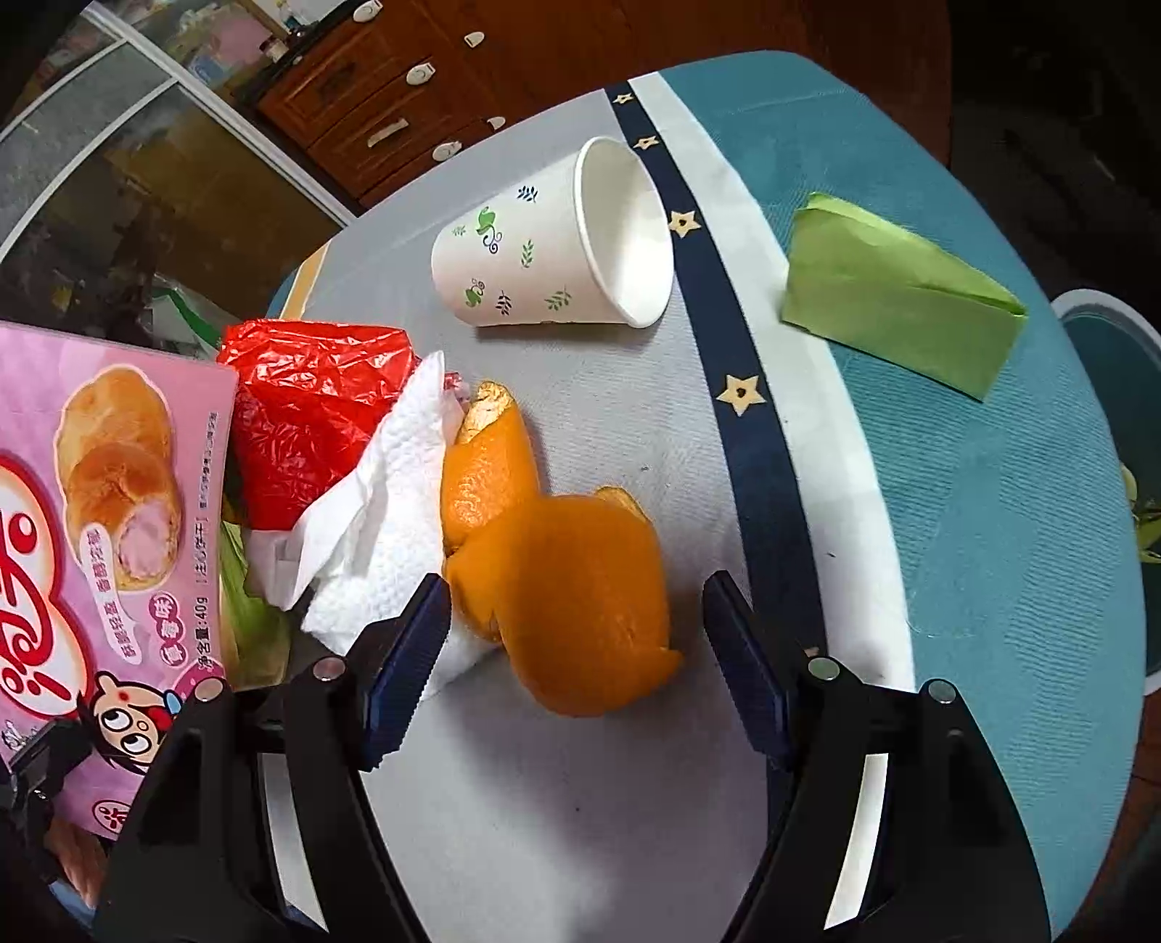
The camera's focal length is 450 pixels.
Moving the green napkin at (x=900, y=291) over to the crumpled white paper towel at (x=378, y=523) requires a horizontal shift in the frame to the left.
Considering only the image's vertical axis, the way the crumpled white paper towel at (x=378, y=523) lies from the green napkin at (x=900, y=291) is down.
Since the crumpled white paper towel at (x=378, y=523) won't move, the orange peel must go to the left in the image to meet it.
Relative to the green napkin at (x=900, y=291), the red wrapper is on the left in the image.
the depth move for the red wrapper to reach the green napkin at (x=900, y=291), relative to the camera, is closer
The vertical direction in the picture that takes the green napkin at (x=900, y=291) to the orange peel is down.
